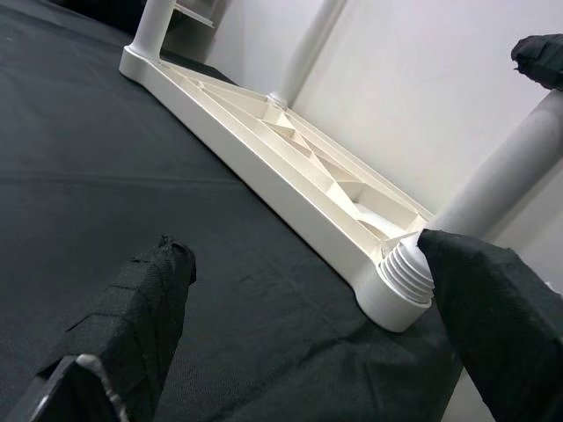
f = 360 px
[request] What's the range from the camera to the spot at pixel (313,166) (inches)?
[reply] 20.2 in
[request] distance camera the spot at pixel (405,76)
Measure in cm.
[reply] 70.2 cm
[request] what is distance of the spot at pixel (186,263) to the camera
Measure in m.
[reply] 0.095 m
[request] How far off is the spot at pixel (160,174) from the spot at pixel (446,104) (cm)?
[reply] 54.5 cm
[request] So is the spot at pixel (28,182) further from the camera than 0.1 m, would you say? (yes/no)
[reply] yes
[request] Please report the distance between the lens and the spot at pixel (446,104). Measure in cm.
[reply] 65.9 cm
